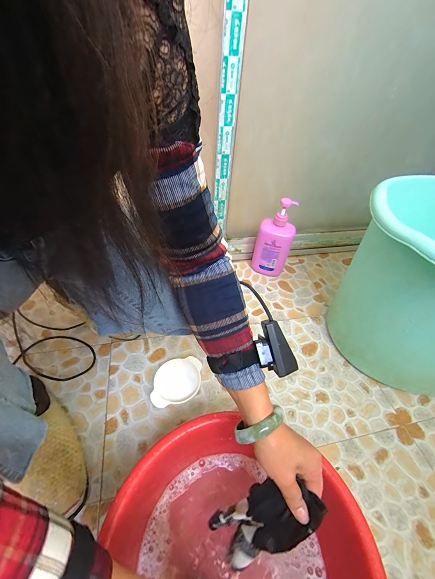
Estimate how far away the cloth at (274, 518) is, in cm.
33.1
